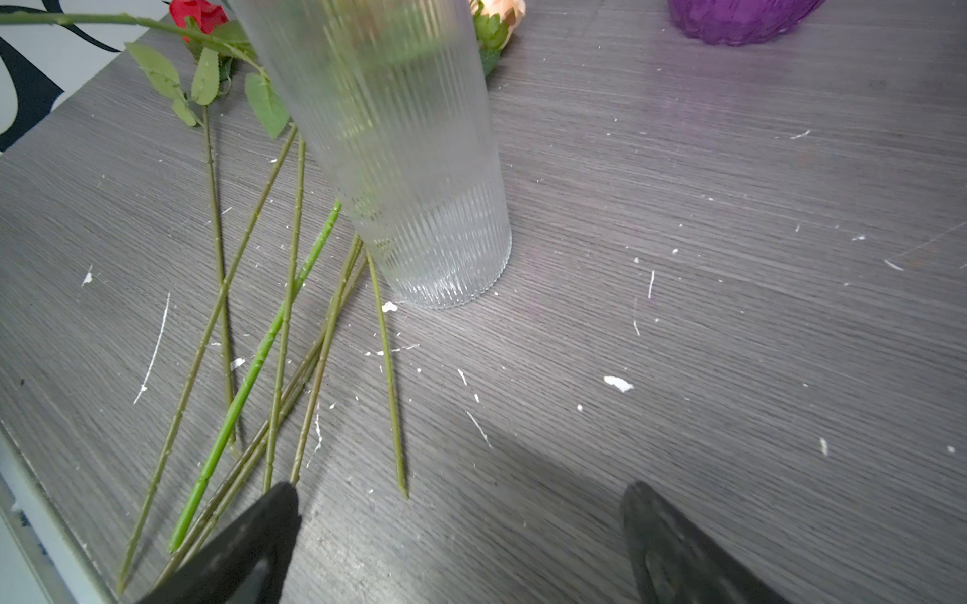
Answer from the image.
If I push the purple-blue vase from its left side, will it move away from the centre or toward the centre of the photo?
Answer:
Away from the centre
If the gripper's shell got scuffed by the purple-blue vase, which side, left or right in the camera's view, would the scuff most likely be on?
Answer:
Right
